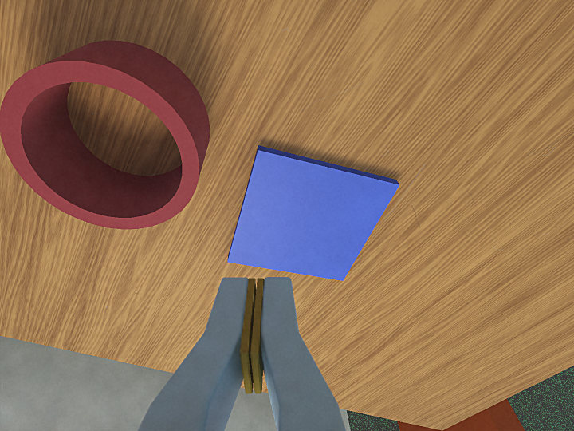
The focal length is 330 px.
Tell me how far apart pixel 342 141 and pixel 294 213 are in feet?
0.208

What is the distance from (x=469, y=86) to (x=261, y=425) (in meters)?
0.686

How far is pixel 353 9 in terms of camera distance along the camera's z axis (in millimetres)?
177

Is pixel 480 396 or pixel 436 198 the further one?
pixel 480 396

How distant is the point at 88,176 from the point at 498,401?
62.5cm

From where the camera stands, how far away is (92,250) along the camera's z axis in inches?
10.48

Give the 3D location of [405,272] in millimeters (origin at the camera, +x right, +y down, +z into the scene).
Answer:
(112, 54, 309)

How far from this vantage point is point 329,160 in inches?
9.09

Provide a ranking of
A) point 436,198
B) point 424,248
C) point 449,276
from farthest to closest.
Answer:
1. point 449,276
2. point 424,248
3. point 436,198

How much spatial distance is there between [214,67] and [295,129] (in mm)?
61

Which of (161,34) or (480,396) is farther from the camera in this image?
(480,396)

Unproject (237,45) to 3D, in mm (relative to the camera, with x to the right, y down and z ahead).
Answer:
(-27, -95, 183)

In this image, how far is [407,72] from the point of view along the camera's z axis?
19.8 cm

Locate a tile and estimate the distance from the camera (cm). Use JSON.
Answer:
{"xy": [307, 215], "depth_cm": 25.0}

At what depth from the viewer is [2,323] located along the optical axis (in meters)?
0.314

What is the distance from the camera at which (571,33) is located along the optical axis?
191 millimetres

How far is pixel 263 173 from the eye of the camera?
0.225 m

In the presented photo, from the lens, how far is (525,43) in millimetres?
193
